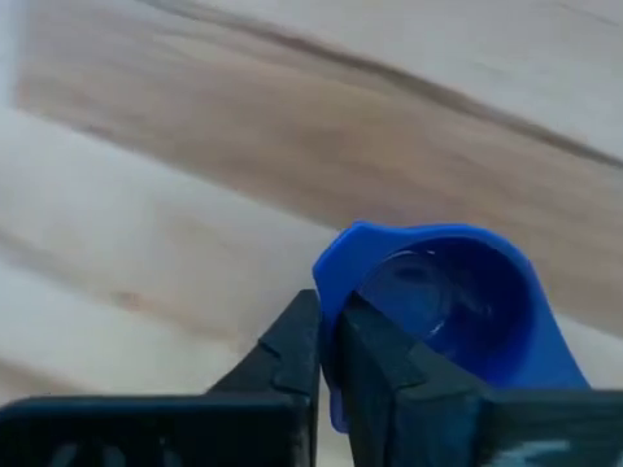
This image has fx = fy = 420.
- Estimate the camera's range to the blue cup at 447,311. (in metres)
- Maybe 0.123 m.
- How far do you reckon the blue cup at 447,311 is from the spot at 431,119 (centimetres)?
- Just about 5.4 cm.
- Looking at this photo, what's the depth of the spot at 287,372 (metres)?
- 0.063 m or so.
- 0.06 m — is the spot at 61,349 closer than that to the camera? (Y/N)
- N
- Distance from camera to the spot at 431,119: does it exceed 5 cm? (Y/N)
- Y
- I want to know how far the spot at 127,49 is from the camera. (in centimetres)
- Maybe 10.5 cm.
